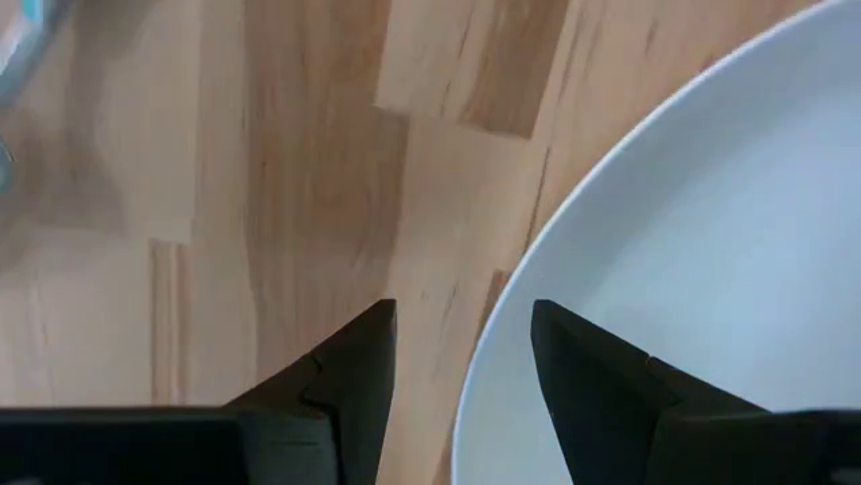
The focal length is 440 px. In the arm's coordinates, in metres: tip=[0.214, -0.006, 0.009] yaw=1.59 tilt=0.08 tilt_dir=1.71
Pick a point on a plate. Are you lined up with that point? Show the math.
Plate: at (694, 249)
Going straight down, the gripper lands at: (458, 276)
Gap right in the picture ≈ 0.074 m
Gap up in the picture ≈ 0.007 m
Picture right, in the arm's axes = (cos(yaw), sin(yaw)) = (cos(1.59), sin(1.59)) = (-0.019, 1.000)
Picture up, in the arm's axes = (-sin(yaw), cos(yaw)) = (-1.000, -0.019)
Move = gap right × picture right + gap up × picture up = 0.074 × (-0.019, 1.000) + 0.007 × (-1.000, -0.019) = (-0.008, 0.074) m
New position = tip + move = (0.214, -0.006) + (-0.008, 0.074) = (0.206, 0.068) m
Distance to move = √((-0.008)² + 0.074²) = 0.074 m
Lined up (within 0.02 m)? 0.074 ≥ 0.02, so no
